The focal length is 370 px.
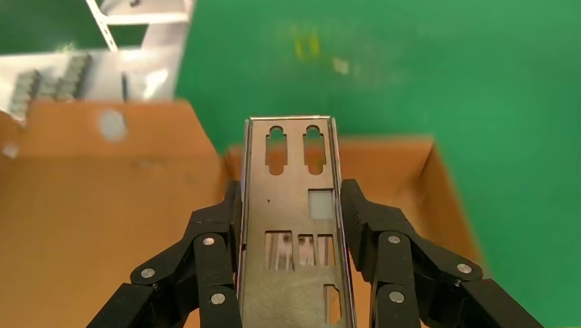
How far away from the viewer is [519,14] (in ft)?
1.811

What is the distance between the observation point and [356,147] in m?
0.351

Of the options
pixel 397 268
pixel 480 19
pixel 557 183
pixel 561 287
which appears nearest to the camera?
pixel 397 268

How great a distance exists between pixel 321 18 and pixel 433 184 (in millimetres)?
315

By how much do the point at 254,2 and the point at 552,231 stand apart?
1.605ft

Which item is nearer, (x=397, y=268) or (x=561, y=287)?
(x=397, y=268)

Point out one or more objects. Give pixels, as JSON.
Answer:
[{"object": "held plate", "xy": [293, 272]}, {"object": "box floor", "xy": [37, 246]}]

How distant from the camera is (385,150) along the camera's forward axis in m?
0.355

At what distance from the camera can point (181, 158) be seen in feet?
1.290

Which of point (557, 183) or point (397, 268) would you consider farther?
point (557, 183)

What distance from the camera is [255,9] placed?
56.5 centimetres

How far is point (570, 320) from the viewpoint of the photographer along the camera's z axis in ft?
1.001

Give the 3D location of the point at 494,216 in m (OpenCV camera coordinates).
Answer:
(0.196, 0.051, 0.361)

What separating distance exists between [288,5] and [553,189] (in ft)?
1.388

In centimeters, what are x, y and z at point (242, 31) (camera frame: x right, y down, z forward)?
(-7.0, -19.1, 53.2)

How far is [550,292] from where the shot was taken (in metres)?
0.318

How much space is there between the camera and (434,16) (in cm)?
55.2

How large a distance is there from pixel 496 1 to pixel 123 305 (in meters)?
0.656
